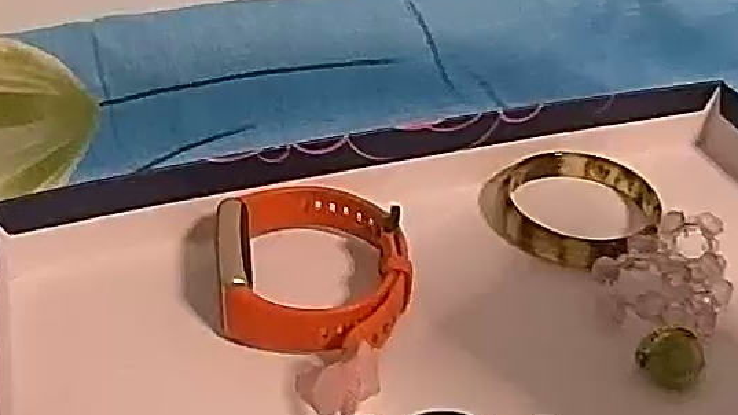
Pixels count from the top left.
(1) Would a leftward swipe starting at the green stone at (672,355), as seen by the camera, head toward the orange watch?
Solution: yes
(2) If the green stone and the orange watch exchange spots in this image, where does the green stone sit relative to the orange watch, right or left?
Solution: left
